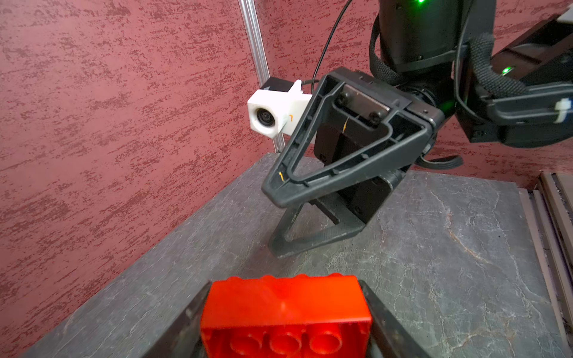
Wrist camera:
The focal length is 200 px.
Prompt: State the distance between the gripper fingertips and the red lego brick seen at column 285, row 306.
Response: About 21 mm straight-line.

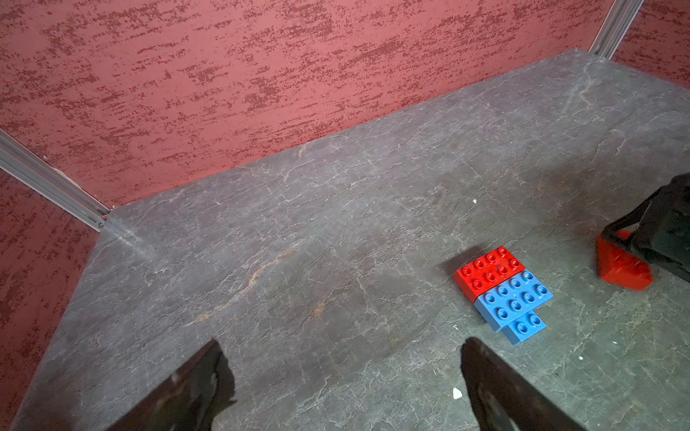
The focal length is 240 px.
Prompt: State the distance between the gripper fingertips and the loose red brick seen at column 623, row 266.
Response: About 336 mm straight-line.

